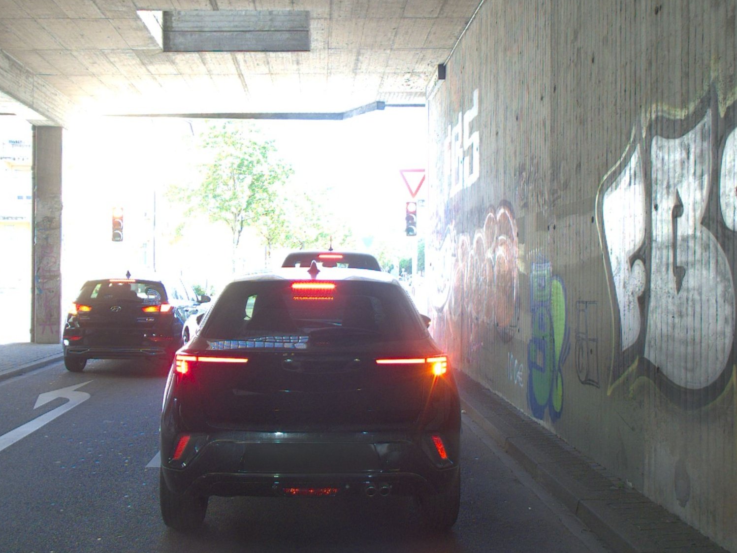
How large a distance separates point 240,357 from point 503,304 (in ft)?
18.8

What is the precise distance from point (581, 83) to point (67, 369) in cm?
892

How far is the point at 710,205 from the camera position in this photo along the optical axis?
4565 millimetres

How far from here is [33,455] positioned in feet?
21.6

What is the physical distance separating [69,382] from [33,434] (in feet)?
11.2

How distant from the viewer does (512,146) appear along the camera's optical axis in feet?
29.8

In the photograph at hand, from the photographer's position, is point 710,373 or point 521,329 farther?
point 521,329

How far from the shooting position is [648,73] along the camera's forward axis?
541 cm

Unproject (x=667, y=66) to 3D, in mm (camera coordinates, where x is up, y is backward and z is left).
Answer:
(1282, -5130, -1914)

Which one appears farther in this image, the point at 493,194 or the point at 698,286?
the point at 493,194

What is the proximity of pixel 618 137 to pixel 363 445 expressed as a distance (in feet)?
10.5

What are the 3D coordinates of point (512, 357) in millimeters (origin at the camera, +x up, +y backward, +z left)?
(-880, -9095, -1636)

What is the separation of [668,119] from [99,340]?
27.1 ft

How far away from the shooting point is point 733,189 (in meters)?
4.30

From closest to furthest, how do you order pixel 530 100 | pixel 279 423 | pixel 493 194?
pixel 279 423 → pixel 530 100 → pixel 493 194

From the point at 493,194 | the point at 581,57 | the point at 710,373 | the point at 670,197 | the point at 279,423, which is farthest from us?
the point at 493,194

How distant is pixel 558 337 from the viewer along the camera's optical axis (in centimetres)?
730

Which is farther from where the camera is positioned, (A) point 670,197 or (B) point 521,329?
(B) point 521,329

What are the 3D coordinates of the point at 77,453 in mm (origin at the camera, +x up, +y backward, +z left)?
(-1418, -6653, 2452)

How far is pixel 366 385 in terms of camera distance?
431 cm

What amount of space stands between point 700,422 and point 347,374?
2.09m

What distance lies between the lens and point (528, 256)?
8431 millimetres

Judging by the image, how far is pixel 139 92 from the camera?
15.1 meters
